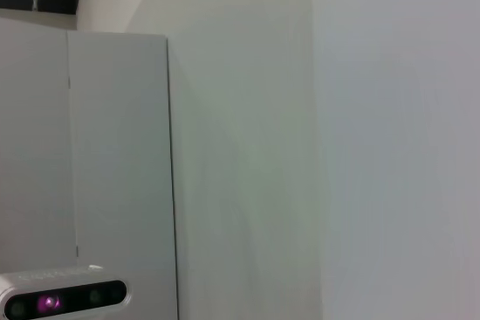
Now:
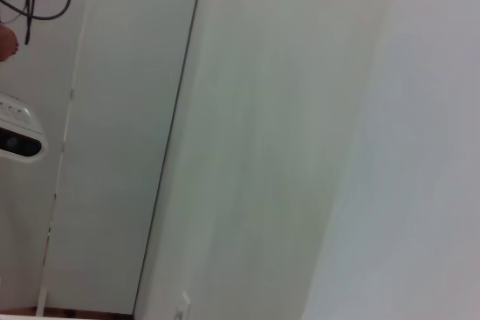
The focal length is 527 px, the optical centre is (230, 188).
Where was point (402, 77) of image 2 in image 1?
[347, 187]
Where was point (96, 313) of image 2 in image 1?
out of view
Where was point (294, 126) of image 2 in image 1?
[277, 241]
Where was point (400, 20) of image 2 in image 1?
[331, 139]
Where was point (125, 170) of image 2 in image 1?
[142, 314]
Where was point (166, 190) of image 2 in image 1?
out of view
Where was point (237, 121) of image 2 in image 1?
[230, 245]
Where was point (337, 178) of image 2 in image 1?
[323, 285]
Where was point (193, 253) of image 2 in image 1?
out of view
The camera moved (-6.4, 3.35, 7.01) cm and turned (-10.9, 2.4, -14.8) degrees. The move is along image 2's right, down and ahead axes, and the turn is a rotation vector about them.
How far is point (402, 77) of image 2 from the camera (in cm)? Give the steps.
Same point in image 1: (347, 187)
Lens distortion: small
Without the rotation = (347, 187) rotated by (10.9, -2.4, 14.8) degrees = (335, 115)
Parallax in x = 335 - 402 = -67 px
Pixels from centre = 335 - 230 = 105 px
Depth = (focal length * move right - pixels from centre * move ahead) / parallax = (527 * (-6.4) - 105 * 7.01) / (-67) = (-3372.8 - 736.05) / (-67) = -4108.85 / (-67) = 61.3 cm
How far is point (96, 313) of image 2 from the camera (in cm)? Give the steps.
Same point in image 1: out of view, so can't triangulate
Depth ~ 143.1 cm
